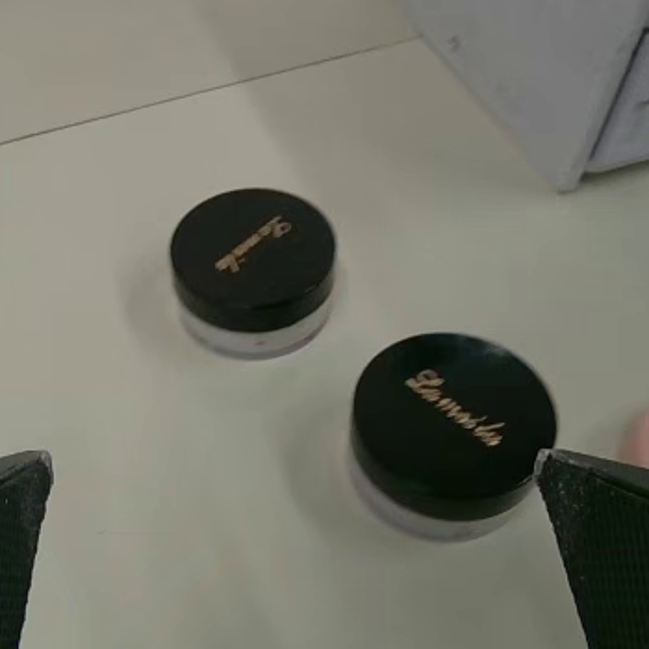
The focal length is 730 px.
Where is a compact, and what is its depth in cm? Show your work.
Location: (455, 418)
Opposite edges: (399, 526), (490, 344)
Size in the image = √((490 - 399)² + (526 - 344)²) = 203 px
Actual size ≈ 5.5 cm
Distance = focal length · actual size / size in the image = 730 · 5.5 / 203 = 19.8 cm
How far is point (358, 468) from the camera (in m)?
0.197
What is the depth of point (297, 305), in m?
0.216
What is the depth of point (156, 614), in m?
0.188
